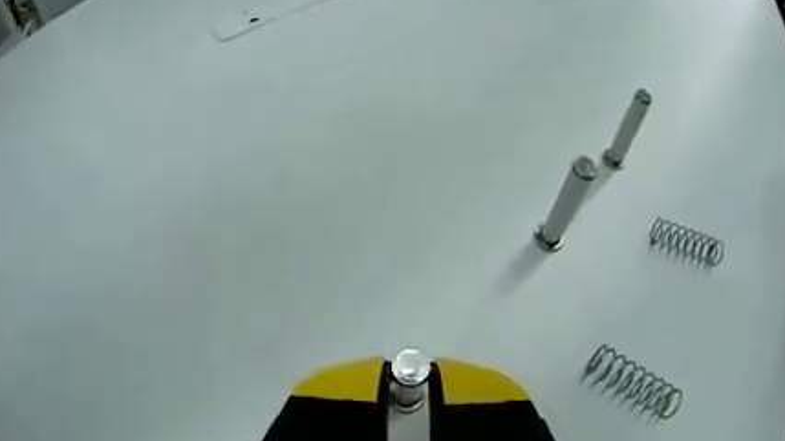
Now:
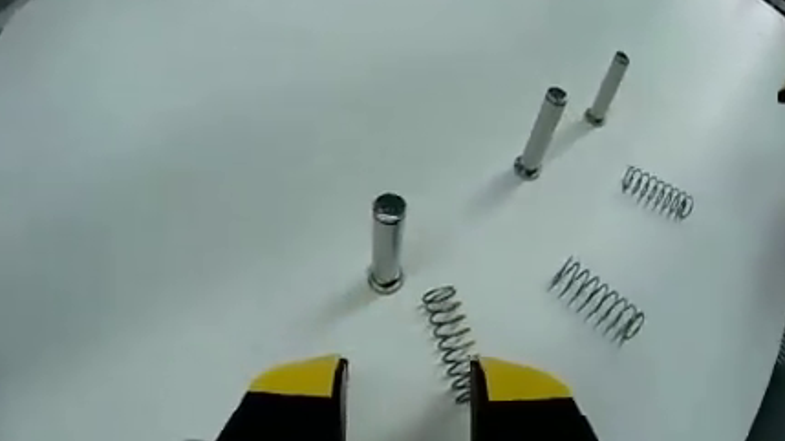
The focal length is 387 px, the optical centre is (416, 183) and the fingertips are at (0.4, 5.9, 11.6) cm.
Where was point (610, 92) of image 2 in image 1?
[630, 133]
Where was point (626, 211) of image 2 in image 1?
[655, 271]
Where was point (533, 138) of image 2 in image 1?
[556, 210]
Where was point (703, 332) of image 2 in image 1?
[737, 390]
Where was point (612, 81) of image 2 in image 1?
[631, 121]
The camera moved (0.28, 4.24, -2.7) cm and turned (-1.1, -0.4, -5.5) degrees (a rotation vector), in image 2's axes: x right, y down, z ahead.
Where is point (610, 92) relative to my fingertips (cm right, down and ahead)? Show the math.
In image 1: (630, 133)
Lens distortion: too large to triangulate
Depth by eye: about 24.1 cm
Right of the camera: about 13.5 cm
Down from the camera: about -6.4 cm
From the fingertips = (right, down, depth) - fingertips = (13.5, -6.4, 24.1) - (0.4, 5.9, 11.6) = (13.1, -12.3, 12.5) cm
Is that point where the fingertips would close? no
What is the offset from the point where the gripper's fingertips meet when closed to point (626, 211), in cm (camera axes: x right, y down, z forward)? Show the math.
In image 1: (655, 271)
Lens distortion: too large to triangulate
Depth by eye: about 21.4 cm
Right of the camera: about 13.0 cm
Down from the camera: about 1.7 cm
From the fingertips = (right, down, depth) - fingertips = (13.0, 1.7, 21.4) - (0.4, 5.9, 11.6) = (12.6, -4.2, 9.8) cm
Is that point where the fingertips would close? no
